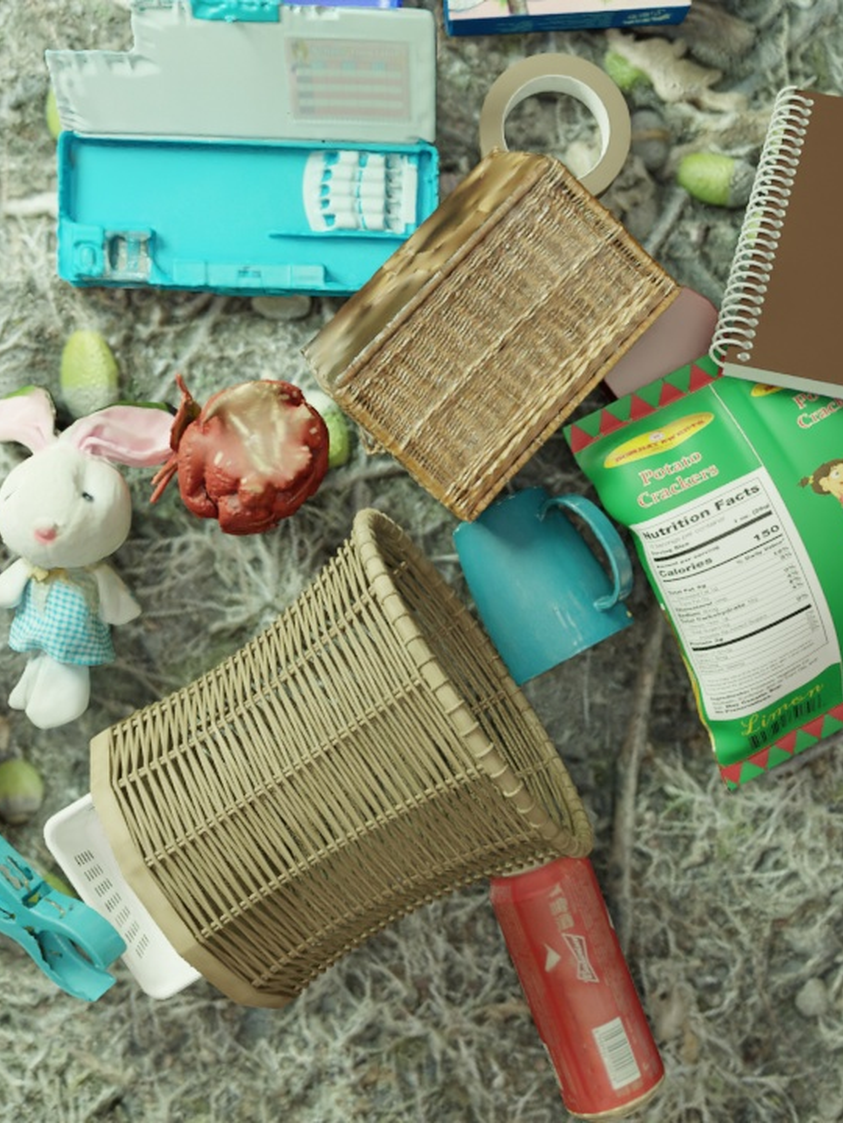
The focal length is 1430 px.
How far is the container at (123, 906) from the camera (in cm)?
87.5
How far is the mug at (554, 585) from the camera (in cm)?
86.6
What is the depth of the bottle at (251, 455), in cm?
83.9
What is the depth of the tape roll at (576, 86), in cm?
89.4
